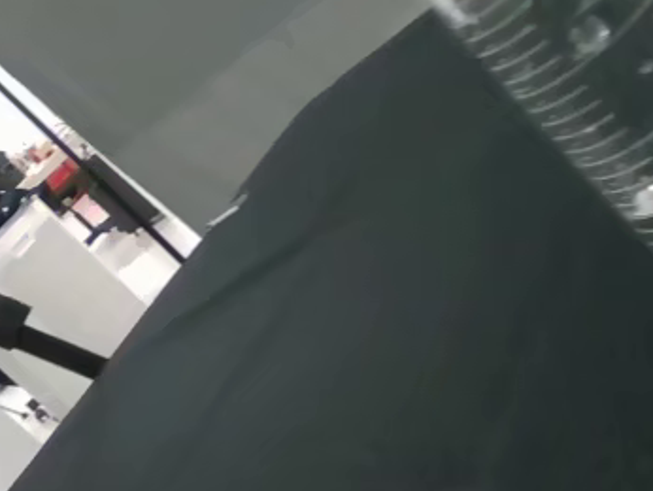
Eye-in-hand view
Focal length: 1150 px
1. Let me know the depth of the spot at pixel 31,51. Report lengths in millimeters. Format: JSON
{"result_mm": 2232}
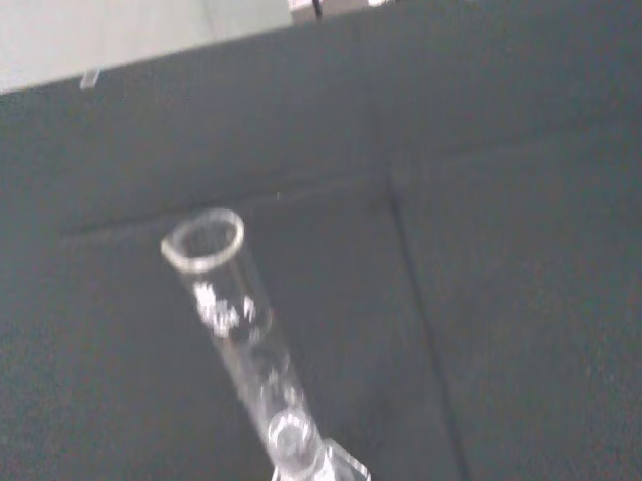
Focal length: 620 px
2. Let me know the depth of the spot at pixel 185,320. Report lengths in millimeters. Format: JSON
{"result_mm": 473}
